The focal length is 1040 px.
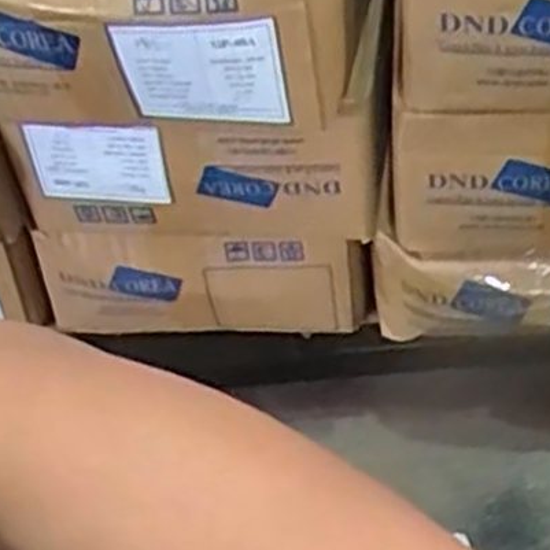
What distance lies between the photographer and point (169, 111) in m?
0.695

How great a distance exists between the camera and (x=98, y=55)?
2.181ft

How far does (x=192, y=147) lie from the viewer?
753mm

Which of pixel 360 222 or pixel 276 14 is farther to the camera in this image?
pixel 360 222

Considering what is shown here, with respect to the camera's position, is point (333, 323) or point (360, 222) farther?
point (333, 323)

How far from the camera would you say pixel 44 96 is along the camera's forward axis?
705 mm

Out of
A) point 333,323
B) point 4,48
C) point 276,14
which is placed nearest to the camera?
point 276,14

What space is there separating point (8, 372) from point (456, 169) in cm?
48.3

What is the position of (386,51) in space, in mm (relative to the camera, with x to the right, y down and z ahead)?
(77, -156, 720)

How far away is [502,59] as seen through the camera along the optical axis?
654 millimetres

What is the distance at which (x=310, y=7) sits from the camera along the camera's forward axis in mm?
619

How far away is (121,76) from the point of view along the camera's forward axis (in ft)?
2.202

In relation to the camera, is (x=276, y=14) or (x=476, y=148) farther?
(x=476, y=148)

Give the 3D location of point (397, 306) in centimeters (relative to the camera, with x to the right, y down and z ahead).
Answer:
(10.0, 2.6, 85.2)

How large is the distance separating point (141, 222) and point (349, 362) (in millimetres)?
328

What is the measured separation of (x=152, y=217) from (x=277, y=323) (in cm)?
15.2

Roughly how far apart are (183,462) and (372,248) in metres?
0.541

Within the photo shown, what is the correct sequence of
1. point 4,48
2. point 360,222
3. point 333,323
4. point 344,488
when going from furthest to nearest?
point 333,323 → point 360,222 → point 4,48 → point 344,488

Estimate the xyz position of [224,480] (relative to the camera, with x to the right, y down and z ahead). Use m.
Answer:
(-0.014, 0.057, 0.292)

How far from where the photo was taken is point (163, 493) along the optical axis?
0.950 ft

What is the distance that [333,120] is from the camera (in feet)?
2.323

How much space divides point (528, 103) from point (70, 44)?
29.7cm

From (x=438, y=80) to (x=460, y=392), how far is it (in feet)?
1.459
